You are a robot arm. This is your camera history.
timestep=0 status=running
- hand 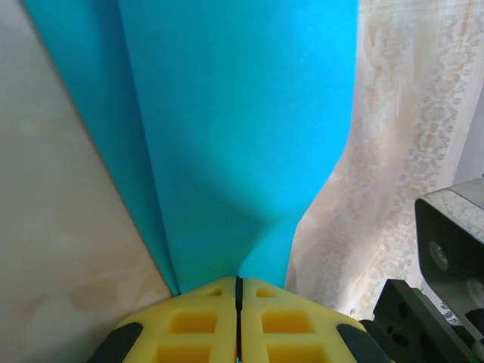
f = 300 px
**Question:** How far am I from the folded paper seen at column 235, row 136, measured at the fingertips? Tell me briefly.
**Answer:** 5.0 cm.

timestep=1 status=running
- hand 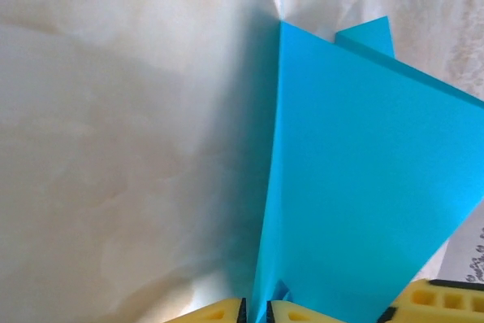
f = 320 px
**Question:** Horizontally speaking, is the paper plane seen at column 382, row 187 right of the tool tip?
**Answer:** Yes

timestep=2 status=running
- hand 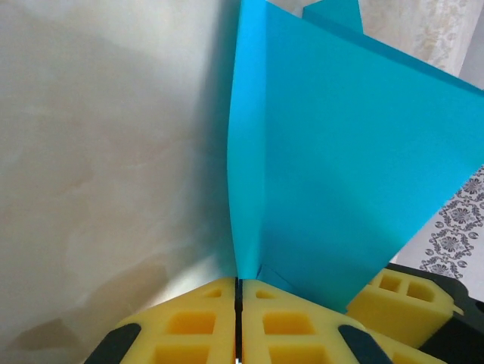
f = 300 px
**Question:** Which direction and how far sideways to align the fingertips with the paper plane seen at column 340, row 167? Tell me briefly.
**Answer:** Close to 3.3 cm to the right.

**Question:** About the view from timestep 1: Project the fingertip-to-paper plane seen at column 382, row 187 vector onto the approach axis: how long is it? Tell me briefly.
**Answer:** 2.7 cm along the approach axis.

